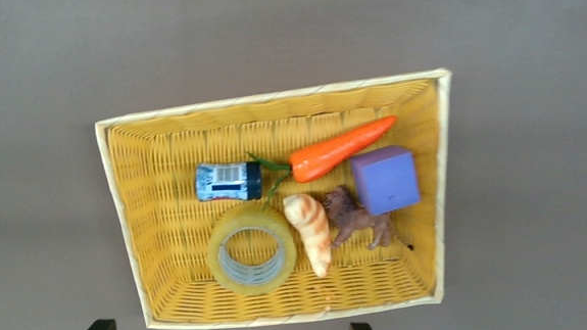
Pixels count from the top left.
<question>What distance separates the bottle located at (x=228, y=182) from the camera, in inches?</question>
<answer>roughly 18.5 inches</answer>
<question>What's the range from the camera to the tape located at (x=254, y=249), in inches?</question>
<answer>roughly 21.5 inches</answer>
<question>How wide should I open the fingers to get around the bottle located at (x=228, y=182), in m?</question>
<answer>roughly 0.042 metres</answer>
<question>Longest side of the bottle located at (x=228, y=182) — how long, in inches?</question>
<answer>roughly 3.1 inches</answer>
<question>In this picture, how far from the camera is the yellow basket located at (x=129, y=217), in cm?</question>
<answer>roughly 47.7 centimetres</answer>
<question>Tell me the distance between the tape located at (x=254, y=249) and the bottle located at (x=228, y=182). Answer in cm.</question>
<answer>roughly 12.4 centimetres</answer>
